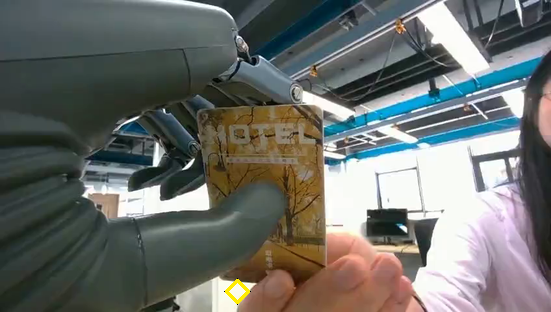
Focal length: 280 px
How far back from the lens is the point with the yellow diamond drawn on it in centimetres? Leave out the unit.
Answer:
40.0
